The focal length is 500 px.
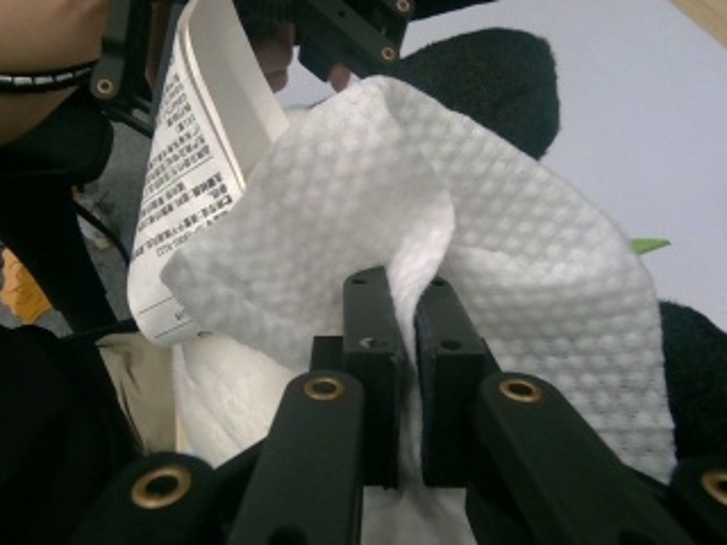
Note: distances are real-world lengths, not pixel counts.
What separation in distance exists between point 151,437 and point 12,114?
0.850 ft

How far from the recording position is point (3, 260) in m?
1.238

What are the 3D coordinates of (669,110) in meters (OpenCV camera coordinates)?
(0.255, -0.136, 0.421)

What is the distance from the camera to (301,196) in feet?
0.341

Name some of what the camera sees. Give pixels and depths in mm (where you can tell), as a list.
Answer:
- printed tag (189, 194)
- black plush ear (480, 78)
- white dimpled wipe (407, 180): 101 mm

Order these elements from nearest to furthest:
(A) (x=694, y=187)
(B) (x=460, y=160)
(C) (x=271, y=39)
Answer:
1. (B) (x=460, y=160)
2. (C) (x=271, y=39)
3. (A) (x=694, y=187)

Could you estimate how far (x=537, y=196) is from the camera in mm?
101

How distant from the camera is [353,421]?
2.47 inches

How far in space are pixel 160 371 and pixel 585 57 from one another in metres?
0.479

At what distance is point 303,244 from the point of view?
111 mm

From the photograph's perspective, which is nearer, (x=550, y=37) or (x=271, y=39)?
(x=271, y=39)

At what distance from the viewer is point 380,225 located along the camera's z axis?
0.108 metres

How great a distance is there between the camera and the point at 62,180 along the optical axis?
39.8 cm

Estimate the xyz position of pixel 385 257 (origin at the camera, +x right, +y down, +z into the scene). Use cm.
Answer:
(0.5, -0.3, 11.3)

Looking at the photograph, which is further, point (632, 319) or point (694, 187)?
point (694, 187)

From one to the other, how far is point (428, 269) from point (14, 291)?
1.380 m

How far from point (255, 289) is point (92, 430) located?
0.329 m

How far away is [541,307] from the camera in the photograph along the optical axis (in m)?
0.099
